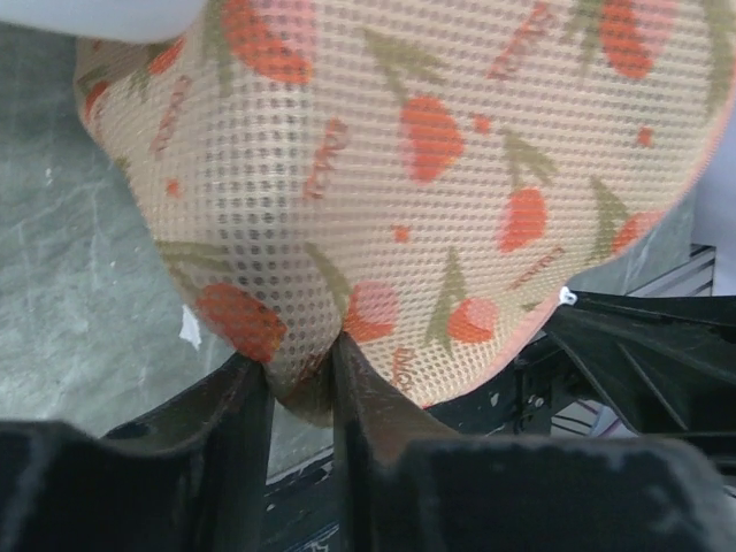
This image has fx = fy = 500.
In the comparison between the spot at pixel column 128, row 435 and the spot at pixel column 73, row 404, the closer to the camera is the spot at pixel column 128, row 435.
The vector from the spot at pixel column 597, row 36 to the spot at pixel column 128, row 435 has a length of 152 mm.
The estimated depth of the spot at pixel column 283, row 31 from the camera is 108 mm.
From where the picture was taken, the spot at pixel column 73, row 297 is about 228 mm away.
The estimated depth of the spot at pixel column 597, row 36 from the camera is 143 mm.
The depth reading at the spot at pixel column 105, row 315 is 238 mm.
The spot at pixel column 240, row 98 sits 110 mm from the camera.
